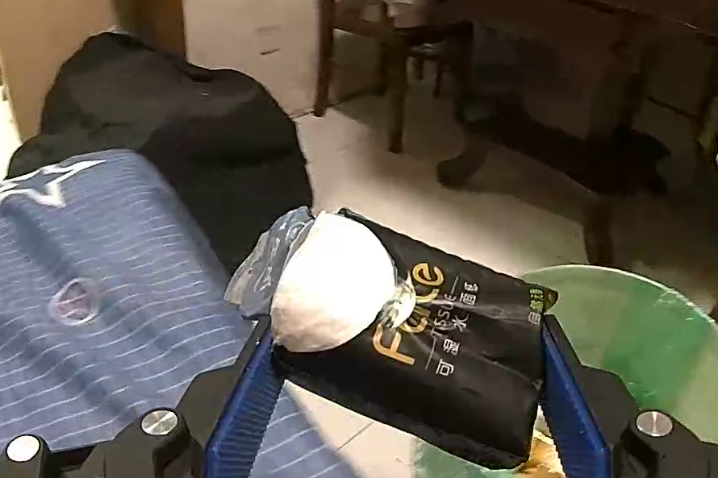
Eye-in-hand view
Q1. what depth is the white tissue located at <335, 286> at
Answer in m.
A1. 0.111 m

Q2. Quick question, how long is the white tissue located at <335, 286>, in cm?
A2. 3.5 cm

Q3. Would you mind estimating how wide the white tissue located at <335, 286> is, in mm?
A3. 25 mm

